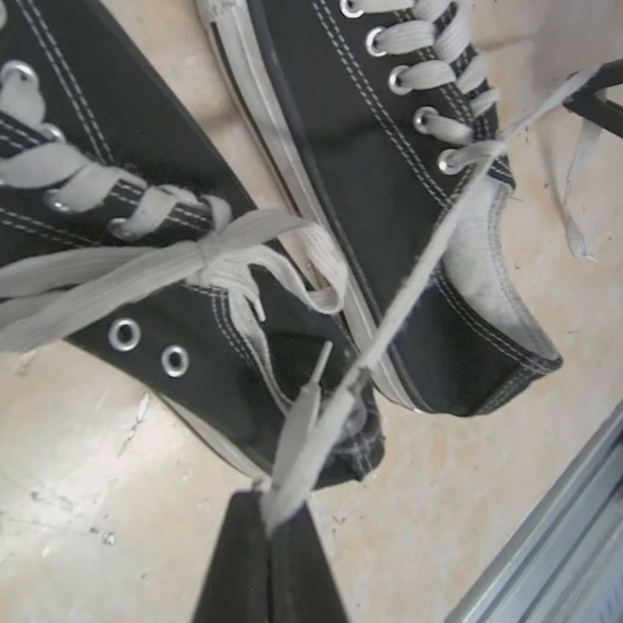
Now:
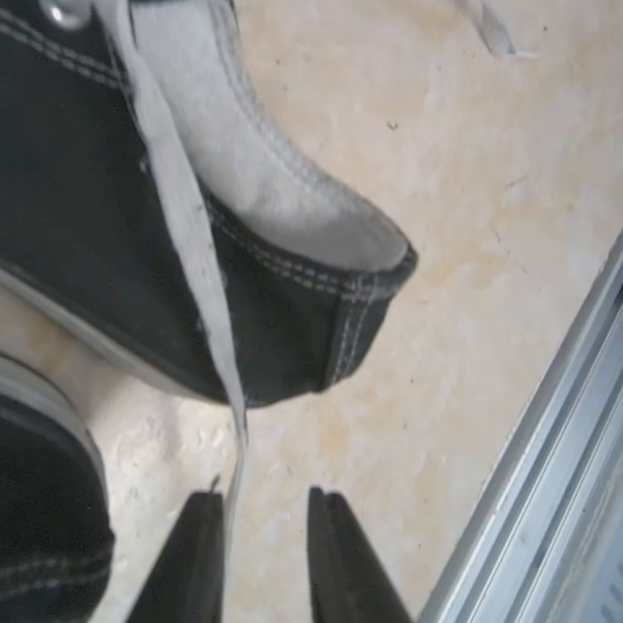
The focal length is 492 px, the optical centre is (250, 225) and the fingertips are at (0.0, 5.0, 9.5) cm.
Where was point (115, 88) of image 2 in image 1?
[441, 206]
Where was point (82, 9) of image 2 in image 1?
[458, 167]
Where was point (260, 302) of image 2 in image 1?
[454, 350]
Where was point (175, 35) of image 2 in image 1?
[476, 193]
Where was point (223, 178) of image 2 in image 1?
[462, 273]
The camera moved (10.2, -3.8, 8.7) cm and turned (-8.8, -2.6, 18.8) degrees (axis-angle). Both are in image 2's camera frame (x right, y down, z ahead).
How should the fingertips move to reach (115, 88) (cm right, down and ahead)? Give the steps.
In image 1: (441, 206)
Lens distortion: small
With the camera's turn undone = (441, 206) rotated by (8.8, 2.6, -18.8) degrees = (443, 62)
Shift in x = 443 - 115 = 328 px
Pixels from centre = 443 - 250 = 193 px
Depth = (focal length * move right - pixels from centre * move ahead) / shift = (492 * 10.2 - 193 * 8.7) / 328 = (5018.4 - 1679.1) / 328 = 3339.3 / 328 = 10.2 cm
Right of the camera = (x - centre x) * depth / focal length = (115 - 250) * 10.2 / 492 = -2.8 cm
Down from the camera = (y - centre y) * depth / focal length = (88 - 225) * 10.2 / 492 = -2.8 cm
Offset = (right, down, depth) - fingertips = (-2.8, -2.8, 10.2) - (0.0, 5.0, 9.5) = (-2.8, -7.8, 0.7) cm
Would closing now pinch that exact spot? no
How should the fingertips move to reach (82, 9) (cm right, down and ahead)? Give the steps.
In image 1: (458, 167)
Lens distortion: small
With the camera's turn undone = (458, 167) rotated by (8.8, 2.6, -18.8) degrees = (449, 15)
Shift in x = 449 - 82 = 367 px
Pixels from centre = 449 - 250 = 199 px
Depth = (focal length * move right - pixels from centre * move ahead) / shift = (492 * 10.2 - 199 * 8.7) / 367 = (5018.4 - 1731.3) / 367 = 3287.1 / 367 = 9.0 cm
Right of the camera ≈ -3.1 cm
Down from the camera ≈ -3.7 cm
Offset = (right, down, depth) - fingertips = (-3.1, -3.7, 9.0) - (0.0, 5.0, 9.5) = (-3.1, -8.7, -0.5) cm
Would closing now pinch that exact spot? no
